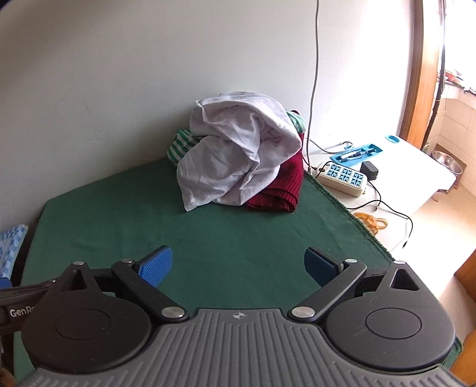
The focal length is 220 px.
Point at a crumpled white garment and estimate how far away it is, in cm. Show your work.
Position in the image: (235, 148)
Opposite edges: (184, 154), (301, 141)
Apparent span = sqrt((301 - 184)**2 + (154 - 141)**2) = 118 px
True span ~ 23.6 cm
Depth = focal length * true span / apparent span = 220 * 23.6 / 118 = 44.0 cm
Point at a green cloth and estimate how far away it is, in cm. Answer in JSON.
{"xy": [208, 238], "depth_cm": 38.4}
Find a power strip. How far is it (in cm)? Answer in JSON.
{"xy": [341, 175], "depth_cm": 63.0}
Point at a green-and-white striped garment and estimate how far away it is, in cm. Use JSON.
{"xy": [178, 143], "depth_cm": 49.9}
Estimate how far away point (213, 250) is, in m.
0.36
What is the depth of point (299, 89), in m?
0.65
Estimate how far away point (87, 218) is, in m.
0.44
